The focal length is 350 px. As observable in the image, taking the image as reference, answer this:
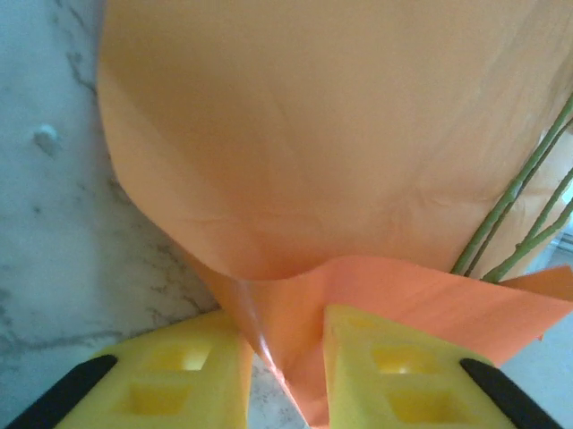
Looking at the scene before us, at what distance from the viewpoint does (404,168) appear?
0.399 feet

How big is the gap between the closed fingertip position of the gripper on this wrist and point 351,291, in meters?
0.022

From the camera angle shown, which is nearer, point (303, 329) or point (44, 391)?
point (44, 391)

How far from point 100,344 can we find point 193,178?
3.6cm

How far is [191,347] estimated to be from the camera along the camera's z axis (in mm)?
71

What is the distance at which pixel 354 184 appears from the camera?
0.343ft

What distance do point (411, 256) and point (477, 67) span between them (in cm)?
8.2

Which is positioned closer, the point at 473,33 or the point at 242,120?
the point at 242,120

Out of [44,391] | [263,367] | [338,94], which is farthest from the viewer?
[263,367]

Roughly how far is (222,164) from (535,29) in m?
0.184

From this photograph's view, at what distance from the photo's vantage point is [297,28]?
0.229 feet

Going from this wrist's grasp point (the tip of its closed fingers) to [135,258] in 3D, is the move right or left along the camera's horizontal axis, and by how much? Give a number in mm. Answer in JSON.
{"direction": "left", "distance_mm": 28}

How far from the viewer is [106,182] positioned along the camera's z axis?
0.055 meters

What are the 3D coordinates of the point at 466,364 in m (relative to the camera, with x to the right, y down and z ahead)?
(0.032, 0.027, 0.062)

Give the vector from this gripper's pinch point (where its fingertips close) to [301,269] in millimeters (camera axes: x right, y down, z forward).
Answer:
(3, -14, 2)

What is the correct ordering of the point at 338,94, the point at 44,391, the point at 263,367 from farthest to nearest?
the point at 263,367, the point at 338,94, the point at 44,391

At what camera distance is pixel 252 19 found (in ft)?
0.204

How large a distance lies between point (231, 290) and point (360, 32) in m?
0.067

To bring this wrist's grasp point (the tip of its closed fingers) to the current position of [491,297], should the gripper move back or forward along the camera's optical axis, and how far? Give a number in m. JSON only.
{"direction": "forward", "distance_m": 0.050}

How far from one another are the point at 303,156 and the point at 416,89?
0.053 m

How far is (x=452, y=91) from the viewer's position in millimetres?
129

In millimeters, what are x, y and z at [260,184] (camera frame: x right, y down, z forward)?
(-6, -6, 78)

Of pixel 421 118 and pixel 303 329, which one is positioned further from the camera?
pixel 421 118

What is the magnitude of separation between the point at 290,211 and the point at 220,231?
21 mm

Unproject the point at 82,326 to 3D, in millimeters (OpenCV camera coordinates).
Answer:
(-36, 20, 61)

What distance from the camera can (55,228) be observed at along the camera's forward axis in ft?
0.171

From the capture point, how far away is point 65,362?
61 mm
